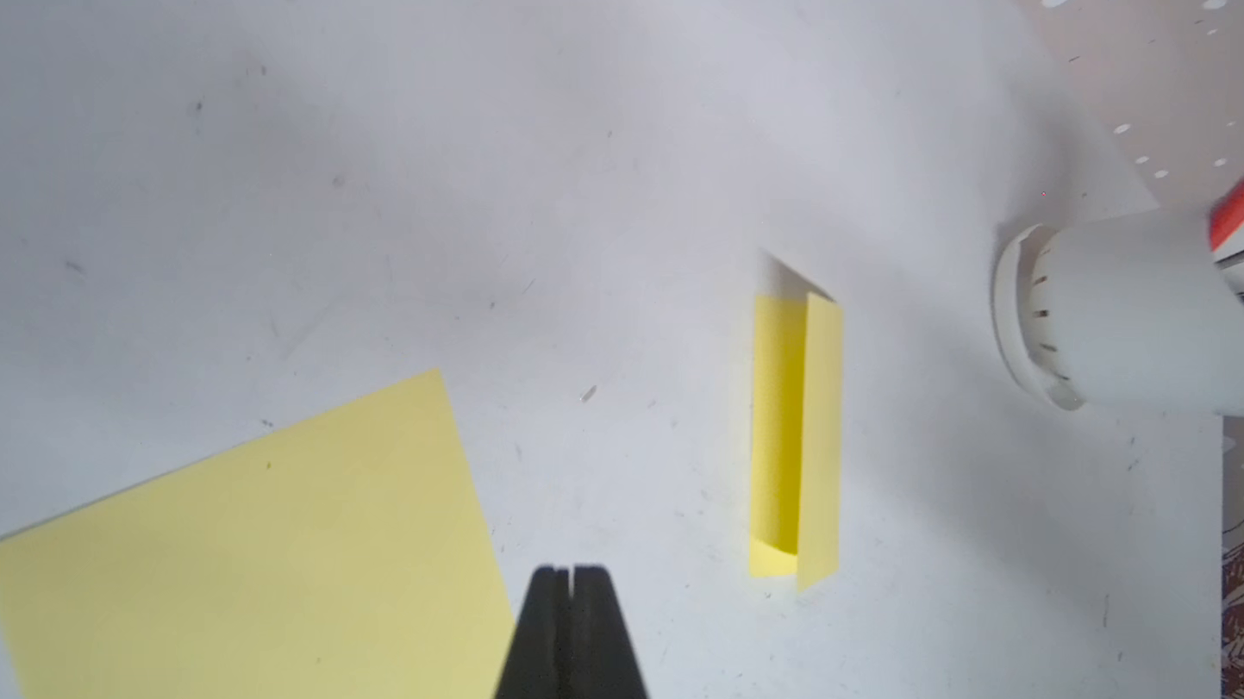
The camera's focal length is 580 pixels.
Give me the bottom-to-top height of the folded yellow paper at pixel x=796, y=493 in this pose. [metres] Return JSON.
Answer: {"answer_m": 0.018}
